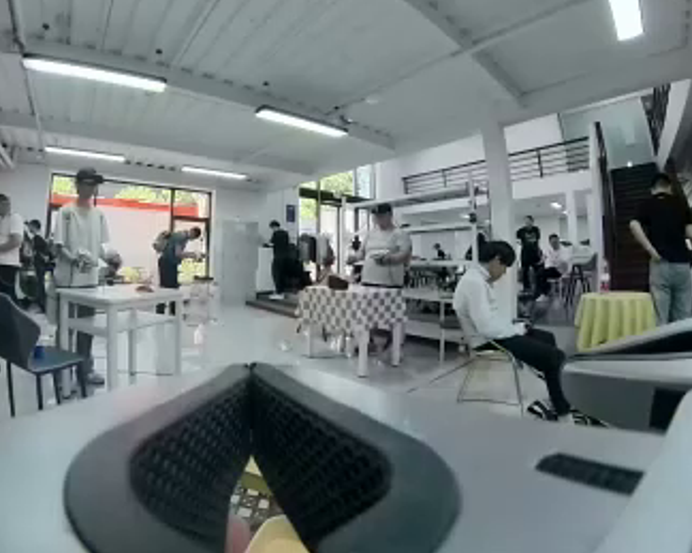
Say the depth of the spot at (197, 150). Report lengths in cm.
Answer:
425.6 centimeters
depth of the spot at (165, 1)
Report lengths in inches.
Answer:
59.2 inches
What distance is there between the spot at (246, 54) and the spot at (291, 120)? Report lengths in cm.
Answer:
84.8 centimeters
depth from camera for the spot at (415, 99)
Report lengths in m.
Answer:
3.491 meters
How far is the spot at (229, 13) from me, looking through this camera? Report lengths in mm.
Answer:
1808 millimeters
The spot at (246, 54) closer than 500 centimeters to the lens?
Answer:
yes
